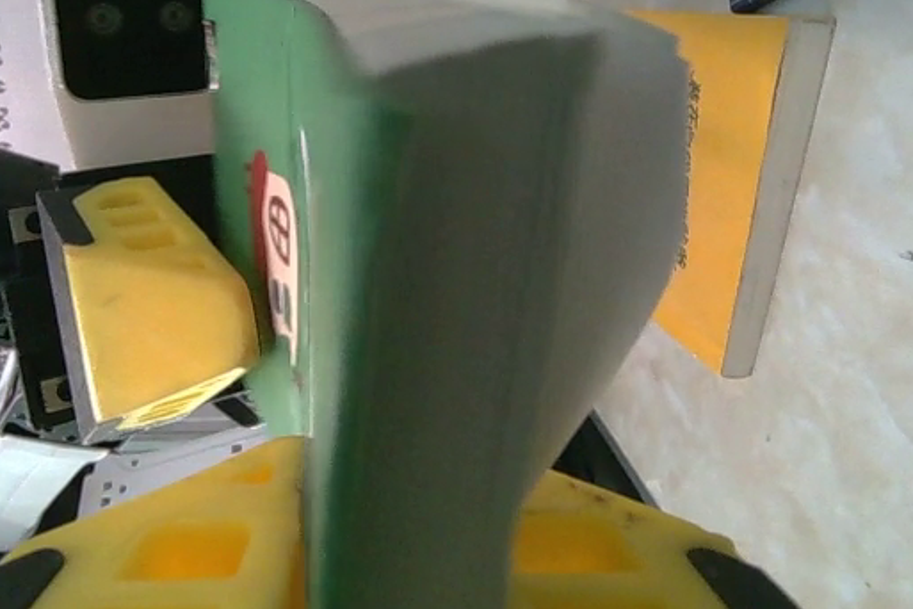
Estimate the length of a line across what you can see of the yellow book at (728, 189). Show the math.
Physical size ≈ 14.4 cm
Opposite edges: (724, 374), (733, 15)
Apparent size = √((733 - 724)² + (374 - 15)²) = 359 px
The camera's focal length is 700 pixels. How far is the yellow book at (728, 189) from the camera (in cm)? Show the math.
Distance = focal length × physical size / apparent size = 700 × 14.4 / 359 = 28.1 cm
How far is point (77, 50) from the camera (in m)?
0.178
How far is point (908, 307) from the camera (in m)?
0.214
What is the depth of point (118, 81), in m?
0.186
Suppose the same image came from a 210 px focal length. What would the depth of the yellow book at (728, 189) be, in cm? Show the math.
Distance = focal length × physical size / apparent size = 210 × 14.4 / 359 = 8.4 cm
